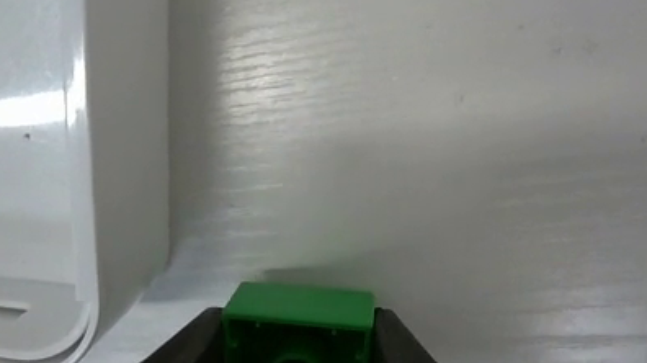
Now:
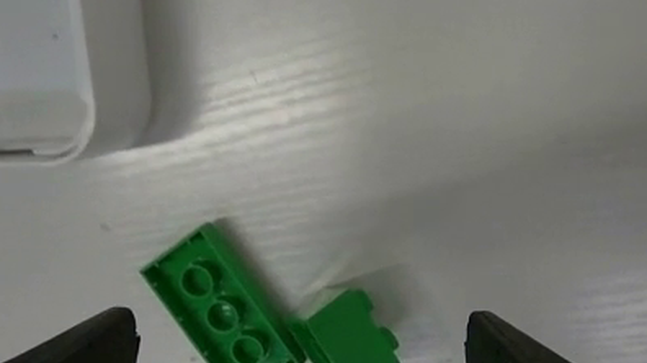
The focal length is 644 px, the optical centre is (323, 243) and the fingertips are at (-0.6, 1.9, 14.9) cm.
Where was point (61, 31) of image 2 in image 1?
[37, 132]
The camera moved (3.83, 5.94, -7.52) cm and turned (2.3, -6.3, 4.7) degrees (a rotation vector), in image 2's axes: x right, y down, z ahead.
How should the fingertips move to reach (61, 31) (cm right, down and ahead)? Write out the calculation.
In image 1: (37, 132)
Lens distortion: small
Without the rotation = (37, 132) rotated by (-2.3, 6.3, -4.7) degrees = (113, 182)
Parallax in y = 182 − 31 = 151 px
Pixels from centre = 182 − 243 = -61 px
Depth = (focal length × move down − pixels from centre × move ahead) / parallax = (644 × 5.94 − (-61) × (-7.52)) / 151 = (3825.36 − 458.72) / 151 = 3366.64 / 151 = 22.3 cm
Right of the camera = (x − centre x) × depth / focal length = (61 − 323) × 22.3 / 644 = -9.1 cm
Down from the camera = (y − centre y) × depth / focal length = (31 − 243) × 22.3 / 644 = -7.3 cm
From the fingertips = (right, down, depth) − fingertips = (-9.1, -7.3, 22.3) − (-0.6, 1.9, 14.9) = (-8.5, -9.2, 7.4) cm
Between the fingers? no
